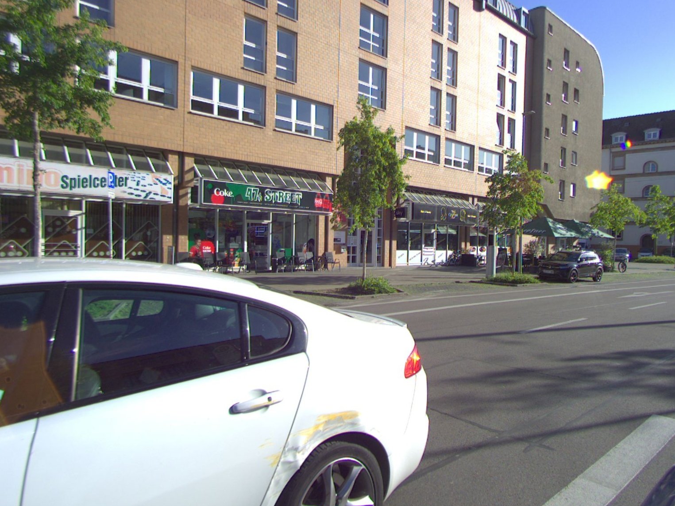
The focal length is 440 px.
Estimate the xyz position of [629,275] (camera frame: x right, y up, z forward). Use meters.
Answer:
(17.60, -1.28, 26.69)

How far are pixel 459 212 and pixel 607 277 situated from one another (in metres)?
8.93

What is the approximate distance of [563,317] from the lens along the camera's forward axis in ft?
32.7

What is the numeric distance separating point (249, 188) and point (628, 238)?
6074 cm

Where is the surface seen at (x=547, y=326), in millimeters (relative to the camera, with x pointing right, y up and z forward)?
(4152, -1392, 8733)

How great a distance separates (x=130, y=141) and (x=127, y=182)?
1.57 m

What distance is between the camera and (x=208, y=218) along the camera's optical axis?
25468mm

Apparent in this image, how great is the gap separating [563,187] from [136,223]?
34.3 meters

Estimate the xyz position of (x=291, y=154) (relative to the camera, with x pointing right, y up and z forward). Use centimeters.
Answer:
(-214, 434, 2007)

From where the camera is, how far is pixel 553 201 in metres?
36.3

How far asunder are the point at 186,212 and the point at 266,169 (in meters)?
5.16

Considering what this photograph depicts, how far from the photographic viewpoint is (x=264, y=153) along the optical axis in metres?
19.2

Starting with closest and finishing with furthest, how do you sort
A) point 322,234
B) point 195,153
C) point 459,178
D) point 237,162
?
point 195,153, point 237,162, point 322,234, point 459,178

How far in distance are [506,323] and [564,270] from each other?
1529 cm

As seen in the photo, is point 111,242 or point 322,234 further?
point 322,234

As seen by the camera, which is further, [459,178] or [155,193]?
[459,178]

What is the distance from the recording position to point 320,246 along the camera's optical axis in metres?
22.2

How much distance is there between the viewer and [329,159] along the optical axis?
70.7ft

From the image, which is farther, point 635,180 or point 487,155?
point 635,180

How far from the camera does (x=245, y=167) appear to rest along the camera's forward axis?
1952cm

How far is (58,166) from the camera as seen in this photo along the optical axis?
45.2 feet

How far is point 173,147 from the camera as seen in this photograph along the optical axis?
16607 mm

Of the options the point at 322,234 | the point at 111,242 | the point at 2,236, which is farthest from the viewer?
the point at 322,234
